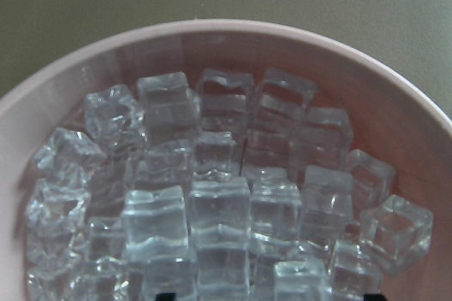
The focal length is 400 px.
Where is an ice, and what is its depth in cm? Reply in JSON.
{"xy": [396, 227], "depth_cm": 16.7}
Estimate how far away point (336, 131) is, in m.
0.17
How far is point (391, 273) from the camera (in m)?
0.17
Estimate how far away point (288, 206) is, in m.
0.17
